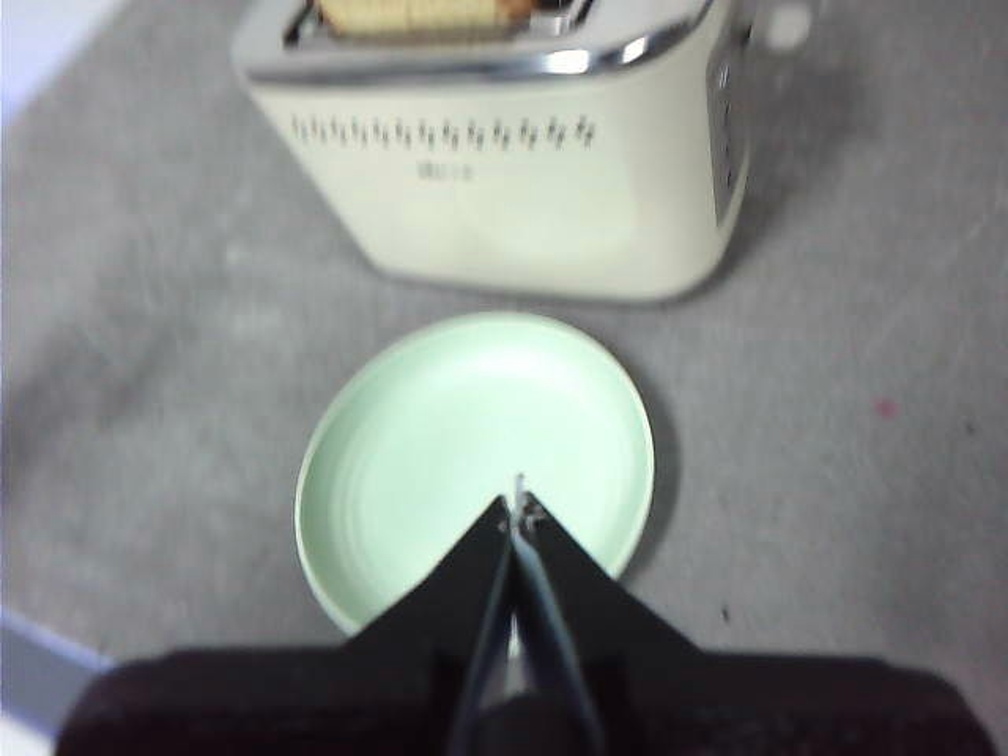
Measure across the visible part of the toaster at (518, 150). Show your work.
True span ≈ 25.7 cm
Edges: (290, 150), (747, 150)
Span in pixels = 747 − 290 = 457 px
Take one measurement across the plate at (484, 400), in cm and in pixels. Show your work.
True span ≈ 20.0 cm
Edges: (297, 498), (648, 423)
Span in pixels = √((648 − 297)² + (498 − 423)²) = 359 px
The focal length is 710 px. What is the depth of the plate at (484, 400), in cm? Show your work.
Depth = focal length × true span / span in pixels = 710 × 20.0 / 359 = 39.6 cm
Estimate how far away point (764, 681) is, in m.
0.06
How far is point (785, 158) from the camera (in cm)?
46.4
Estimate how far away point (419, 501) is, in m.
0.40
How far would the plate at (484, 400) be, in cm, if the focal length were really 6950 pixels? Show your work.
Depth = focal length × true span / span in pixels = 6950 × 20.0 / 359 = 387.2 cm
